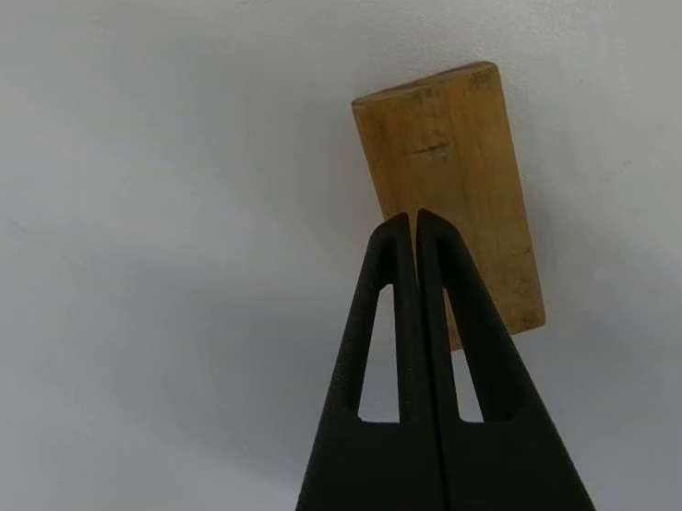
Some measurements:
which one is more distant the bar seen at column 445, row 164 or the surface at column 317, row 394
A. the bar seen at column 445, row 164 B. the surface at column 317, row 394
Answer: B
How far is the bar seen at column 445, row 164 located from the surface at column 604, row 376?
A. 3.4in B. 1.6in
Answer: A
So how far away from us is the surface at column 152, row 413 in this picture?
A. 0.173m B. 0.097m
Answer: A
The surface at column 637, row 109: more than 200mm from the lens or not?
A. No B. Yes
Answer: A
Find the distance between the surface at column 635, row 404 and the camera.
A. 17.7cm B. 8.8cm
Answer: A
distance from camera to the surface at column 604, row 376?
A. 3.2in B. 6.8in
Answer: B
